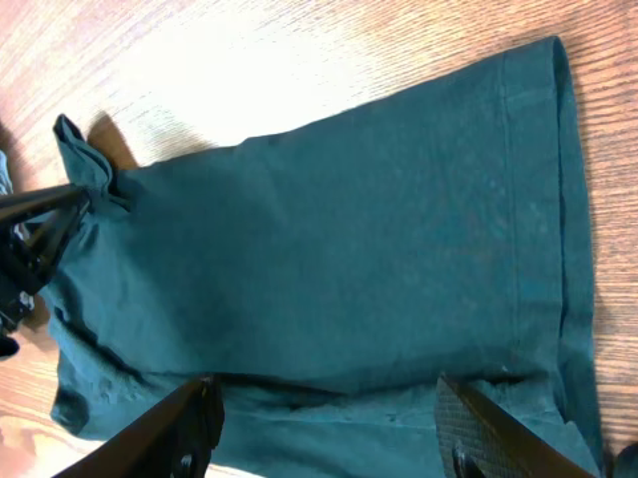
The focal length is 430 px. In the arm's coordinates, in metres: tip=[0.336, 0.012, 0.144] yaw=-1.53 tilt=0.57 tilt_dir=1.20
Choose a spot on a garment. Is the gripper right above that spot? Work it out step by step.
Garment: pixel (346, 227)
Spot straight below the gripper: (480, 250)
Error right in the image ≈ -0.081 m
Error up in the image ≈ 0.003 m
Image right, in the arm's axes = (cos(yaw), sin(yaw)) = (cos(-1.53), sin(-1.53)) = (0.041, -0.999)
Image up, in the arm's axes = (-sin(yaw), cos(yaw)) = (0.999, 0.041)
Move = error right × image right + error up × image up = -0.081 × (0.041, -0.999) + 0.003 × (0.999, 0.041) = (0.000, 0.081) m
Goal = tip + move = (0.336, 0.012) + (0.000, 0.081) = (0.336, 0.093) m
Distance to move = √(0.000² + 0.081²) = 0.081 m
Lined up (within 0.02 m)? 0.081 ≥ 0.02, so no
